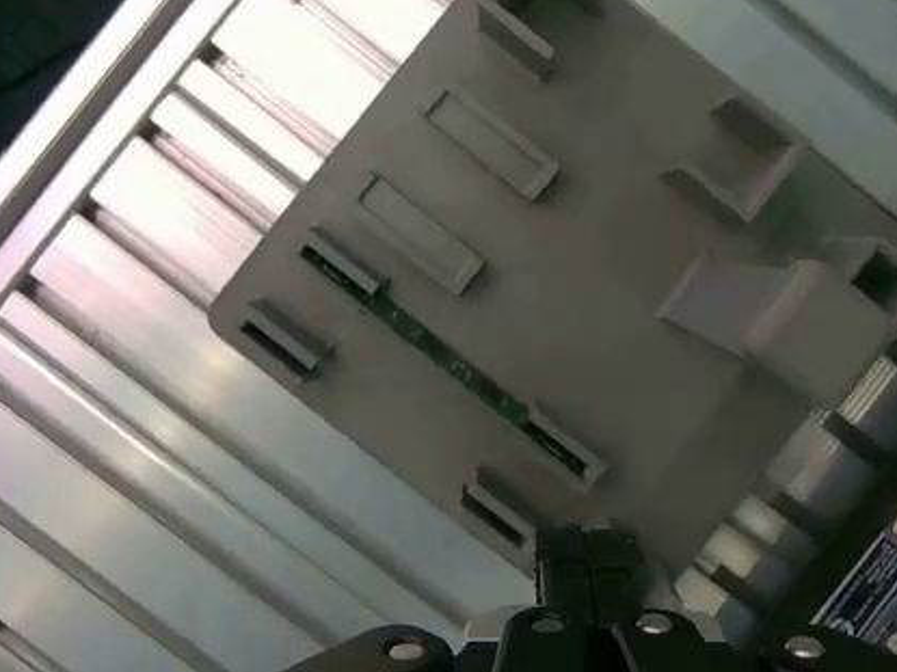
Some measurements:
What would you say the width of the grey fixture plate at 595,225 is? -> 8.5 inches
